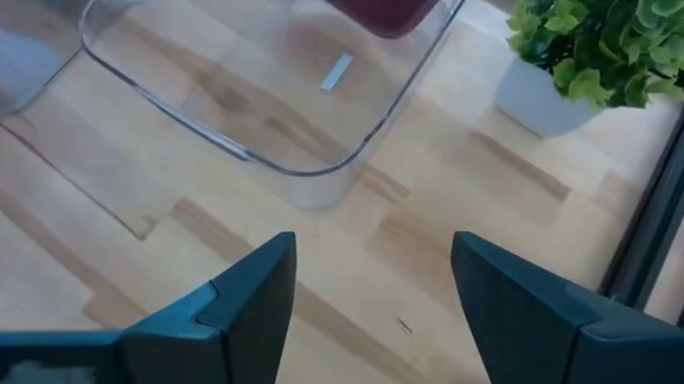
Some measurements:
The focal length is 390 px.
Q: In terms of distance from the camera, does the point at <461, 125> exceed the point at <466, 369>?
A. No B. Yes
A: B
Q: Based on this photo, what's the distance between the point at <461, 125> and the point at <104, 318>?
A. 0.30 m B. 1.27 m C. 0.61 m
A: A
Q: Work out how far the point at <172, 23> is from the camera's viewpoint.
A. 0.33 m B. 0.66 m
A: A
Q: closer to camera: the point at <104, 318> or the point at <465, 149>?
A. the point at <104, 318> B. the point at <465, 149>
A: A
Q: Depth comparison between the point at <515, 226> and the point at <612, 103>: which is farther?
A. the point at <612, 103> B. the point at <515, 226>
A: B
